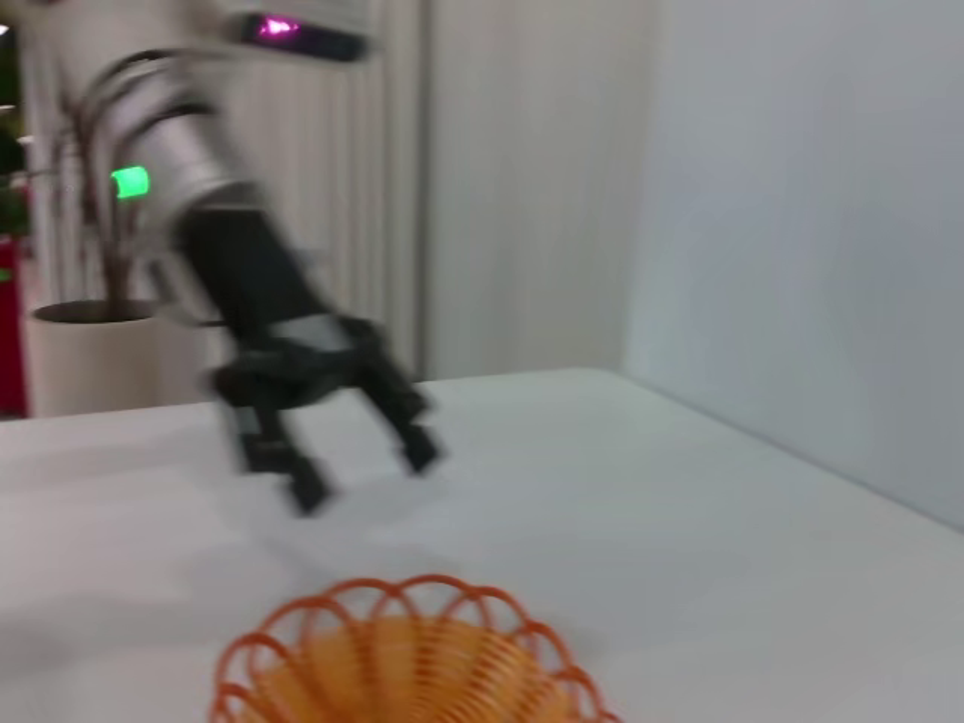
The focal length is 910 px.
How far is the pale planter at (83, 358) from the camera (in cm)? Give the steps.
Actual span ≈ 30.6 cm
Opposite edges: (28, 361), (156, 356)
Span in the image = √((156 - 28)² + (361 - 356)²) = 128 px
Depth = focal length × actual span / span in the image = 910 × 30.6 / 128 = 217.5 cm
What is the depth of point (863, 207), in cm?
61.9
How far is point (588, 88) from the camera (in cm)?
111.3
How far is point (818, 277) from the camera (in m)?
0.660
